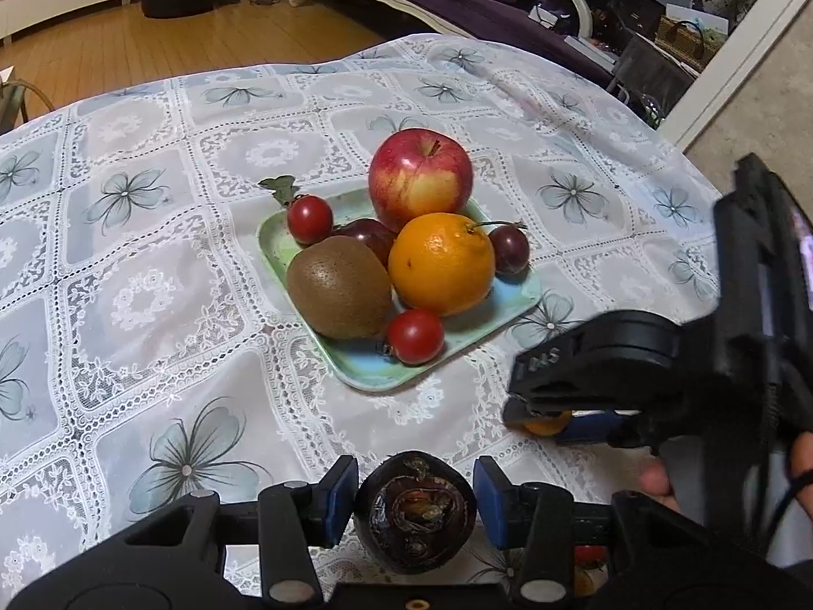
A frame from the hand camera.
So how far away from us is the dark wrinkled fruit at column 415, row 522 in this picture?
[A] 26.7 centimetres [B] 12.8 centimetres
B
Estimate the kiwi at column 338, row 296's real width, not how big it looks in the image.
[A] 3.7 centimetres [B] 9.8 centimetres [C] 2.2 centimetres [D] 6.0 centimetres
D
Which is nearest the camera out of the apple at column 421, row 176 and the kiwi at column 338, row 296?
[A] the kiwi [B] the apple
A
